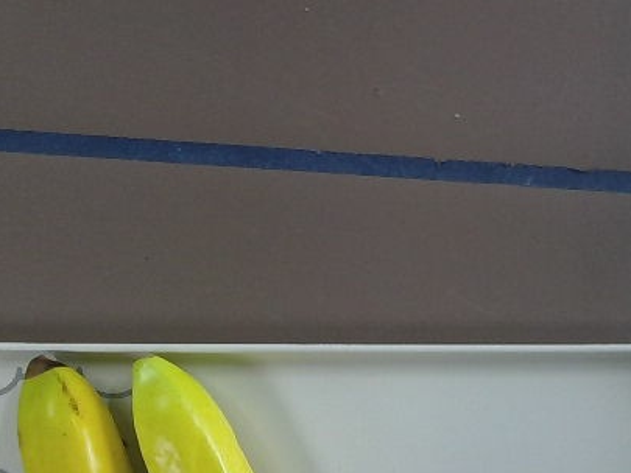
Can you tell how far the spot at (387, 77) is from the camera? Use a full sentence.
The estimated depth of the spot at (387, 77) from the camera is 328 millimeters.
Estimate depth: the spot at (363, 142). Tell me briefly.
The camera depth at the spot at (363, 142) is 326 millimeters.
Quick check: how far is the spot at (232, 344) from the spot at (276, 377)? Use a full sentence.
Going straight from the spot at (232, 344) to the spot at (276, 377) covers 24 millimeters.
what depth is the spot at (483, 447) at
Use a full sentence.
The spot at (483, 447) has a depth from the camera of 314 millimeters.
